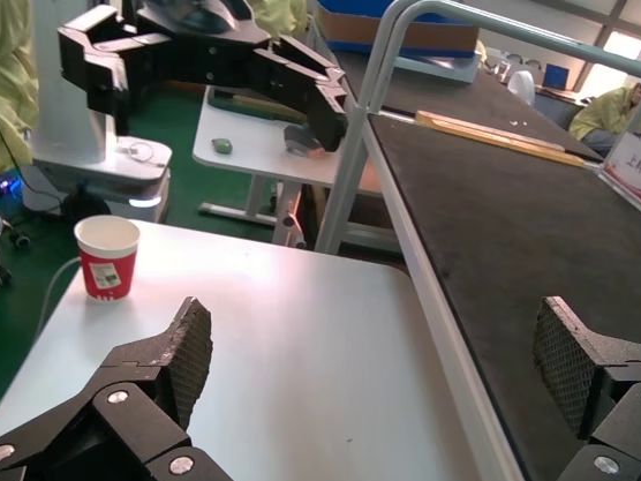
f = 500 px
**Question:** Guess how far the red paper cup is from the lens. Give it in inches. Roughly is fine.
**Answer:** 26 inches.

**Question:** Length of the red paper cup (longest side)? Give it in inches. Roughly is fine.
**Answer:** 5 inches.

